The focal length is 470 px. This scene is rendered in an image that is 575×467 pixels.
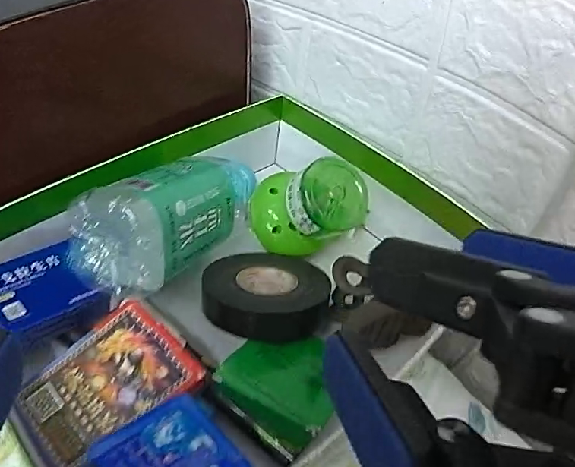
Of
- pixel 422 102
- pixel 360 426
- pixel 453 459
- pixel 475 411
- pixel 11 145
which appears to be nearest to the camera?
pixel 453 459

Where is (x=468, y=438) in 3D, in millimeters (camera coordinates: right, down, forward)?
(36, 38, 78)

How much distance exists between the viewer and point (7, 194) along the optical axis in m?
0.229

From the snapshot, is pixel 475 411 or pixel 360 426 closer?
pixel 360 426

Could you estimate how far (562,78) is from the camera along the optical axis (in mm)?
206

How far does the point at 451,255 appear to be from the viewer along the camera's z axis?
0.346 feet

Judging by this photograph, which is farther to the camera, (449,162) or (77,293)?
(449,162)

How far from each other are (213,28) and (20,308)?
209 millimetres

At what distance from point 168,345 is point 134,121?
0.144 meters

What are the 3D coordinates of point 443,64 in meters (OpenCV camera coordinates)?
(0.096, -0.096, 0.252)

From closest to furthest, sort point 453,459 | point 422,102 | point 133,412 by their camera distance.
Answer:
1. point 453,459
2. point 133,412
3. point 422,102

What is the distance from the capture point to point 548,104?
0.716 feet

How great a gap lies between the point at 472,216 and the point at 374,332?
9.6 cm

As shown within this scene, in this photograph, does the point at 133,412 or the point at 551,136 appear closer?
the point at 133,412

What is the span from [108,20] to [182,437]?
0.698 ft

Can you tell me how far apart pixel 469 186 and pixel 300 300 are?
0.132 meters

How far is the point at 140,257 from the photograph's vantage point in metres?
0.219

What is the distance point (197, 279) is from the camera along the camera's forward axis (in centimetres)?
28.0

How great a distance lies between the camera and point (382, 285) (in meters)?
0.122

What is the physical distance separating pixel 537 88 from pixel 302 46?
0.551ft

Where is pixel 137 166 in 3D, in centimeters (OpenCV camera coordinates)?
(-9.2, -4.2, 27.7)

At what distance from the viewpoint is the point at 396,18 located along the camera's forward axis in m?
0.256

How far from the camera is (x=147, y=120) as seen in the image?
0.280 metres
